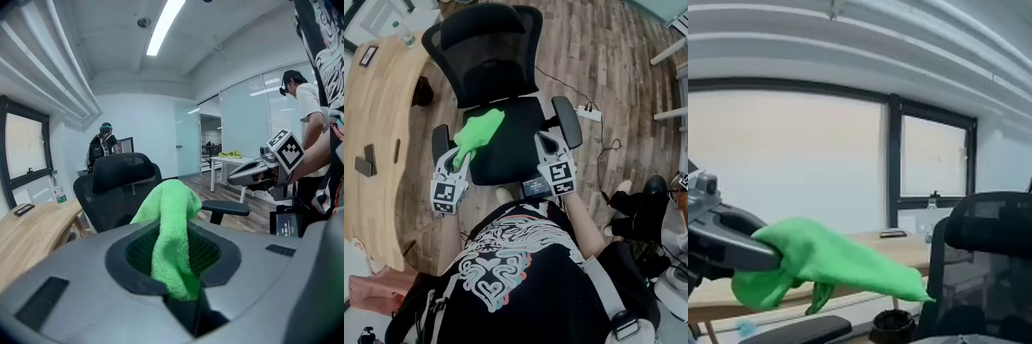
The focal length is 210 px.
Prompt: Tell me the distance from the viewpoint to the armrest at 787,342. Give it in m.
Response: 0.36

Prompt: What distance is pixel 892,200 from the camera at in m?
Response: 1.81

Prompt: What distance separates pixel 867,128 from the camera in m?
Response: 1.85

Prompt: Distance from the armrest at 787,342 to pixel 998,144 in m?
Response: 2.18

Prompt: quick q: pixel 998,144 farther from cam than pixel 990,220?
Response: Yes.

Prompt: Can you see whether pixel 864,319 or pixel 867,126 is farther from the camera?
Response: pixel 867,126

